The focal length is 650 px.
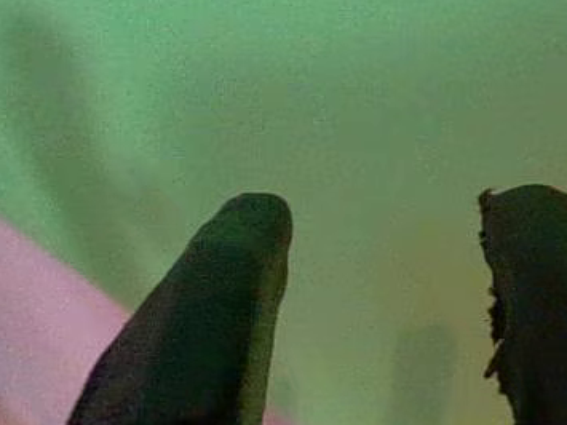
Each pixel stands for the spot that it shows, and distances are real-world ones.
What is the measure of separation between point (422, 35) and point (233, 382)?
0.087 metres

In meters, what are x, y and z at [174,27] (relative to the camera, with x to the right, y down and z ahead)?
(-0.030, -0.052, 0.180)

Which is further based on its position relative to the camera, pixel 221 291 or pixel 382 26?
pixel 382 26

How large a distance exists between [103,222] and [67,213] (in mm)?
32

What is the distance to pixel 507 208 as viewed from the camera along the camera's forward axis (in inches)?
3.57

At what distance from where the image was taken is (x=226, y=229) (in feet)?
0.286

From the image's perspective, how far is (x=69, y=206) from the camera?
31.4 cm

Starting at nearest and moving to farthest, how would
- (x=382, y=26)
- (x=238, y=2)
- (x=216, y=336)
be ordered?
(x=216, y=336), (x=382, y=26), (x=238, y=2)

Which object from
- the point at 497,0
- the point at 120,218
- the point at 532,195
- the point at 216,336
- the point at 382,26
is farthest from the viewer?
the point at 120,218

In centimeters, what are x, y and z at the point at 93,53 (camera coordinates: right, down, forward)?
(-6.3, -5.3, 21.7)

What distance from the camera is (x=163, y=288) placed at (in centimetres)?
7.7

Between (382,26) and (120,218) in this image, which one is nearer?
(382,26)

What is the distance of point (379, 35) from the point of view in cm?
13.4

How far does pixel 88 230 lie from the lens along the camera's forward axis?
0.315m

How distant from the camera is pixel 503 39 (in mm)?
115

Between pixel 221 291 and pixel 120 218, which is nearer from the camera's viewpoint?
pixel 221 291

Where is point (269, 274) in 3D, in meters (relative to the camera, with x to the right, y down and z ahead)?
(-0.002, 0.008, 0.083)

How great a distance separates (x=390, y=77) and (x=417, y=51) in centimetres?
1.0

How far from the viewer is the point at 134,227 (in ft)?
0.910

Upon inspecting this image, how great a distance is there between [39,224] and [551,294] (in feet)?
1.079

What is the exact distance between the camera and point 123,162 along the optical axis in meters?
0.249

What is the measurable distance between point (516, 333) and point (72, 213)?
10.50 inches

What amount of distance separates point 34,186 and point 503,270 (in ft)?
0.941
